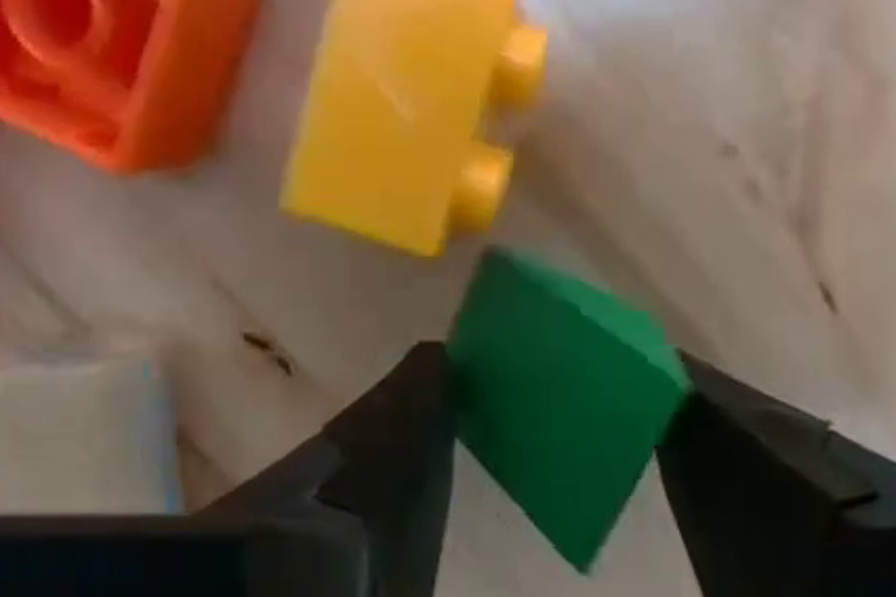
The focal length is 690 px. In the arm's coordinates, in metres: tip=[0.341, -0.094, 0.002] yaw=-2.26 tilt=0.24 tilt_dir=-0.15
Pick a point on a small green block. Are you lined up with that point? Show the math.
Small green block: pixel (558, 396)
Where the gripper would land: (558, 374)
Gap right in the picture ≈ 0.001 m
Gap up in the picture ≈ 0.002 m
Picture right, in the arm's axes = (cos(yaw), sin(yaw)) = (cos(-2.26), sin(-2.26)) = (-0.636, -0.772)
Picture up, in the arm's axes = (-sin(yaw), cos(yaw)) = (0.772, -0.636)
Move = gap right × picture right + gap up × picture up = 0.001 × (-0.636, -0.772) + 0.002 × (0.772, -0.636) = (0.001, -0.002) m
New position = tip + move = (0.341, -0.094) + (0.001, -0.002) = (0.342, -0.096) m
Length of the move = √(0.001² + (-0.002)²) = 0.002 m
Lined up (within 0.02 m)? 0.002 < 0.02, so yes
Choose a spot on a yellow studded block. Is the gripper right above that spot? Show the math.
Yellow studded block: pixel (406, 95)
Where the gripper would land: (558, 374)
Gap right in the picture ≈ -0.017 m
Gap up in the picture ≈ 0.041 m
Picture right, in the arm's axes = (cos(yaw), sin(yaw)) = (cos(-2.26), sin(-2.26)) = (-0.636, -0.772)
Picture up, in the arm's axes = (-sin(yaw), cos(yaw)) = (0.772, -0.636)
Move = gap right × picture right + gap up × picture up = -0.017 × (-0.636, -0.772) + 0.041 × (0.772, -0.636) = (0.042, -0.013) m
New position = tip + move = (0.341, -0.094) + (0.042, -0.013) = (0.383, -0.107) m
Length of the move = √(0.042² + (-0.013)²) = 0.044 m
Lined up (within 0.02 m)? 0.044 ≥ 0.02, so no
